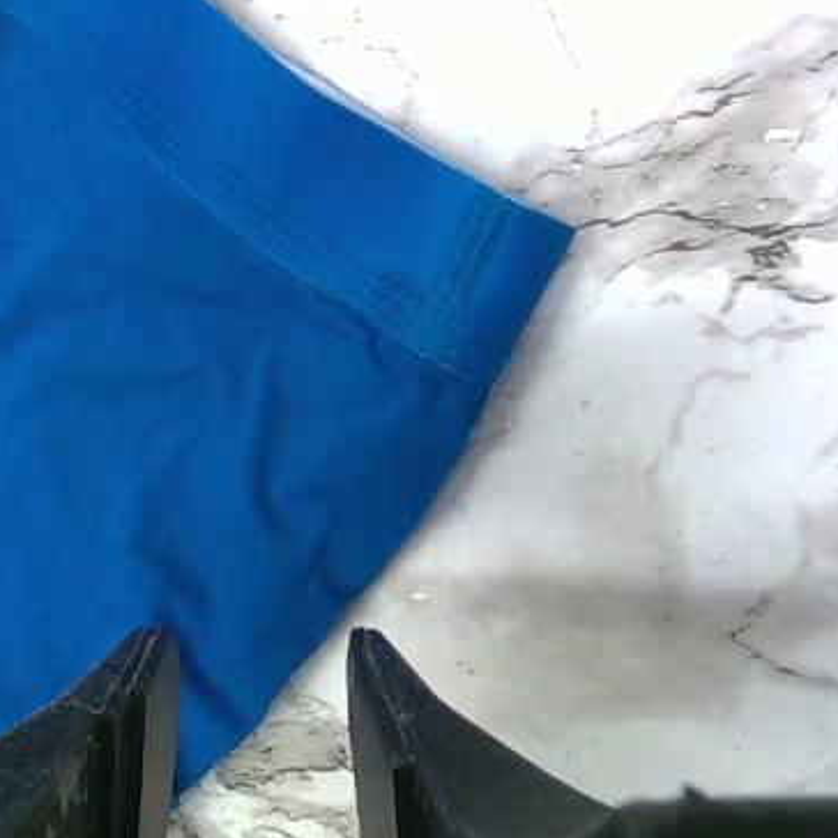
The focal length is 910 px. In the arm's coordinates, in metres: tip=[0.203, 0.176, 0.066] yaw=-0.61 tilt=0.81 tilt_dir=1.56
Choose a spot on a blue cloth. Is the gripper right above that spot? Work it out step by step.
Blue cloth: at (148, 344)
Spot straight below the gripper: (398, 576)
Gap right in the picture ~ -0.055 m
Gap up in the picture ~ 0.049 m
Picture right, in the arm's axes = (cos(yaw), sin(yaw)) = (cos(-0.61), sin(-0.61)) = (0.820, -0.573)
Picture up, in the arm's axes = (-sin(yaw), cos(yaw)) = (0.573, 0.820)
Move = gap right * picture right + gap up * picture up = -0.055 * (0.820, -0.573) + 0.049 * (0.573, 0.820) = (-0.017, 0.072) m
Goal = tip + move = (0.203, 0.176) + (-0.017, 0.072) = (0.186, 0.248) m
Length of the move = sqrt((-0.017)**2 + 0.072**2) = 0.074 m
Lined up (within 0.02 m)? 0.074 >= 0.02, so no
